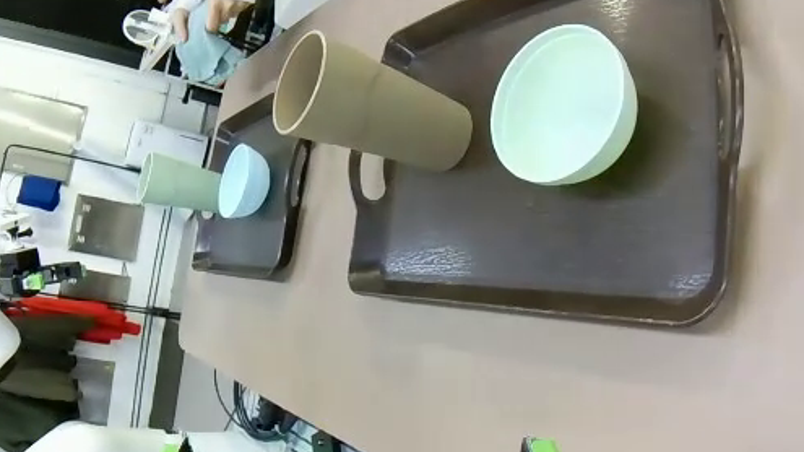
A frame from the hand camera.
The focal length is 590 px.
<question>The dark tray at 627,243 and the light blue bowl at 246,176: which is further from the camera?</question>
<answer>The light blue bowl</answer>
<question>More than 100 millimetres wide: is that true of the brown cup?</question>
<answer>No</answer>
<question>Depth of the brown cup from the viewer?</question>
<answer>425 millimetres</answer>
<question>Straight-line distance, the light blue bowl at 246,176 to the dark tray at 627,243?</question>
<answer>582 millimetres</answer>
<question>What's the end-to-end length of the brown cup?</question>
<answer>173 millimetres</answer>
